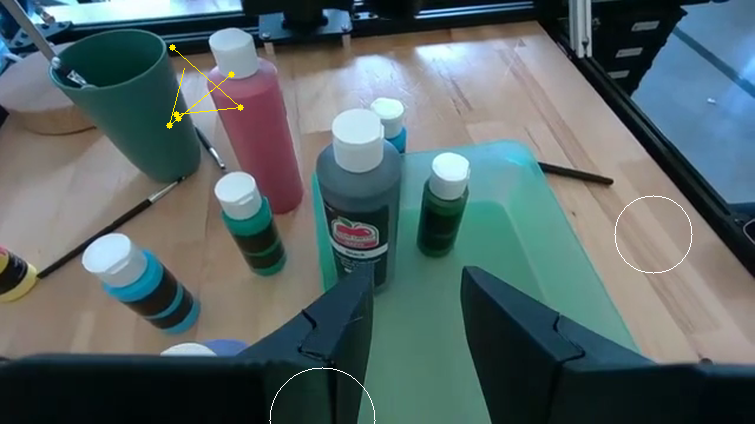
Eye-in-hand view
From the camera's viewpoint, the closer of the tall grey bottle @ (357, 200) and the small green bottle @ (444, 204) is the tall grey bottle.
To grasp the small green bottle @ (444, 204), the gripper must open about 3cm.
